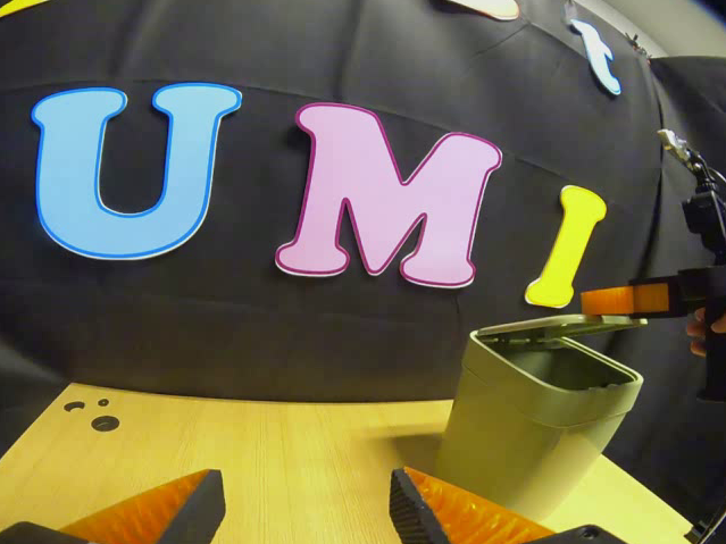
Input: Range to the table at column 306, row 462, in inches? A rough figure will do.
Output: 20in
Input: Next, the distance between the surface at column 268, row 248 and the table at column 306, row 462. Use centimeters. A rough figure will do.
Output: 40cm
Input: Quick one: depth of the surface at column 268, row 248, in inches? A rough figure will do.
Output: 21in
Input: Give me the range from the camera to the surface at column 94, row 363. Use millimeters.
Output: 519mm
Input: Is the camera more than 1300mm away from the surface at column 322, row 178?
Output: no
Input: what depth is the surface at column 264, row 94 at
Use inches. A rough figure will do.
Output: 19in
